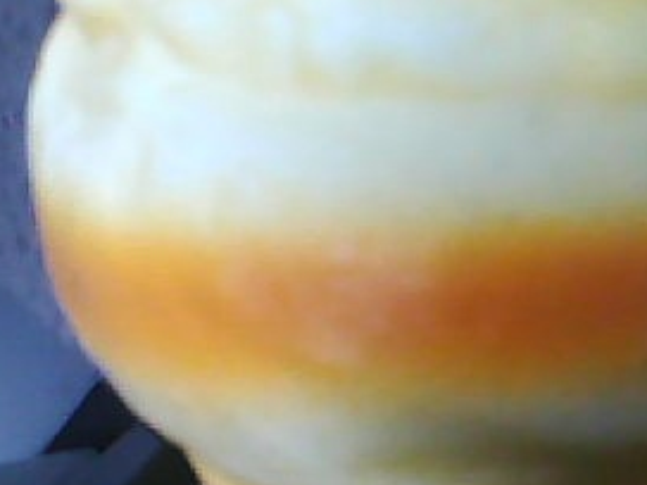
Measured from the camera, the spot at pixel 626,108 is 6.5 centimetres away.
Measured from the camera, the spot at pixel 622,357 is 6.5 centimetres away.
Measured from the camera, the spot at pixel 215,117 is 6.6 centimetres away.
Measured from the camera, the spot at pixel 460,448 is 6.7 centimetres away.
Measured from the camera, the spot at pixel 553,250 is 6.4 centimetres away.
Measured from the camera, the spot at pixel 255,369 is 6.6 centimetres away.
